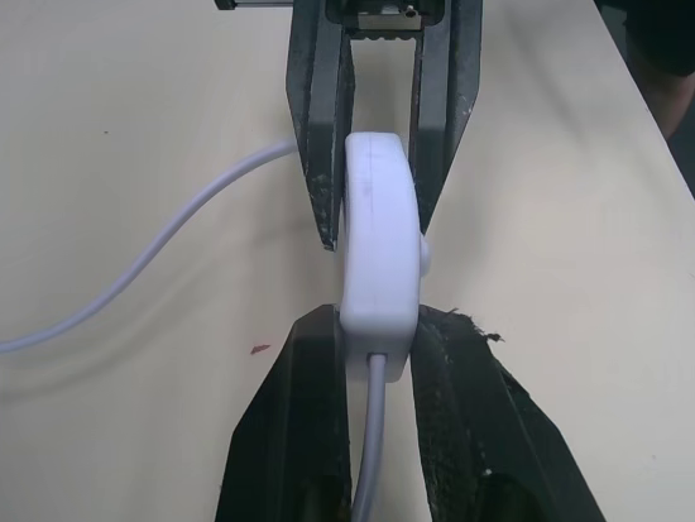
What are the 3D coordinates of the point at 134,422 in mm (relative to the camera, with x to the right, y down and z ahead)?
(-67, 51, 153)

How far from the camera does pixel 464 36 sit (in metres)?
0.120

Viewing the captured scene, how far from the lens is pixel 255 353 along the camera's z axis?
168 millimetres

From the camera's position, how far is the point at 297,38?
4.80 inches

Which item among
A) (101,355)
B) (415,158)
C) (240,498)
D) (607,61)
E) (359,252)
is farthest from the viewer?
(607,61)

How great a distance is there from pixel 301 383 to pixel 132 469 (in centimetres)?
10.3

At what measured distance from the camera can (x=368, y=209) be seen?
9.3cm

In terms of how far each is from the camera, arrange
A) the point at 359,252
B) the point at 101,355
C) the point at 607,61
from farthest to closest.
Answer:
the point at 607,61 > the point at 101,355 > the point at 359,252

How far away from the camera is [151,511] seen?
13.6 centimetres

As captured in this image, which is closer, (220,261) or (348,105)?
(348,105)

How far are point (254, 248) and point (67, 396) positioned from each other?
8.4 cm

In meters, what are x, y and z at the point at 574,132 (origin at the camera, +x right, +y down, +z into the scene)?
(0.104, -0.059, 0.232)

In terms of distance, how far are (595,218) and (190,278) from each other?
160 millimetres

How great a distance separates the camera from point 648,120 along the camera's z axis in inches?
9.28

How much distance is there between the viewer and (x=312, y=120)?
0.113 meters

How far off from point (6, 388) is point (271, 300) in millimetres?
94

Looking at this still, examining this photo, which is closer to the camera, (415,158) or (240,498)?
(240,498)

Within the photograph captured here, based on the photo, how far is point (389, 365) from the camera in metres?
0.092

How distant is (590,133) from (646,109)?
0.035 meters

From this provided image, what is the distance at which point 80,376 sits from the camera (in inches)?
6.46

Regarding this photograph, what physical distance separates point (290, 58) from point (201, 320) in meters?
0.098

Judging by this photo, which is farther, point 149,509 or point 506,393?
point 149,509

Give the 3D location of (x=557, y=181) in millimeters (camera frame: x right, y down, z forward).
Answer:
(88, -33, 212)
